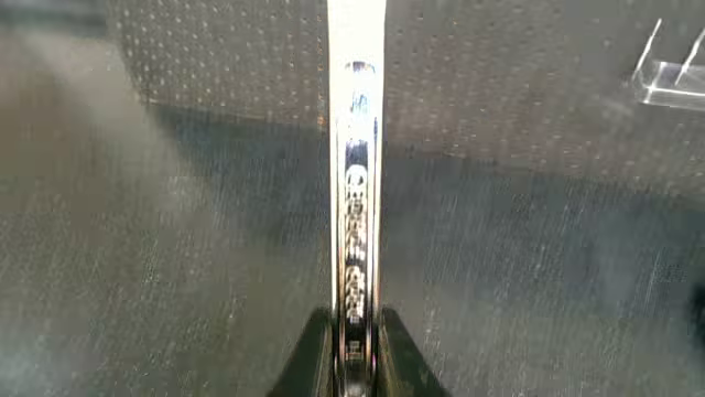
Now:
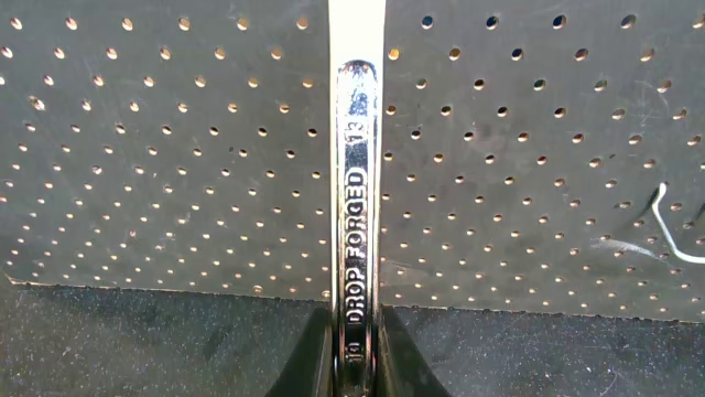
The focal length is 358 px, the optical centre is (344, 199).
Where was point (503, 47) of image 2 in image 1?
out of view
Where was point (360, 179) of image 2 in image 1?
moved
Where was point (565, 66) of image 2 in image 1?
out of view
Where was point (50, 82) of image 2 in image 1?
out of view
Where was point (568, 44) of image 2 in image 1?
out of view
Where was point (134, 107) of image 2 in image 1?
out of view
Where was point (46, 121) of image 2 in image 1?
out of view
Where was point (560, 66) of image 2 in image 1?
out of view
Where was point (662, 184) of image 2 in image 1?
[649, 45]
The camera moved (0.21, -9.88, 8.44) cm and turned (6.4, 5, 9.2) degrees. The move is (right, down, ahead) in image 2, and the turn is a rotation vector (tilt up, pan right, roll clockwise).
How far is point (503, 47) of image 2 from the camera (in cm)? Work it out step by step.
Same point in image 1: out of view, so can't triangulate
Depth ≈ 15.1 cm
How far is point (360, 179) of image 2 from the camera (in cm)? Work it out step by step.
Same point in image 1: it moved, so can't triangulate
Depth ≈ 7.2 cm
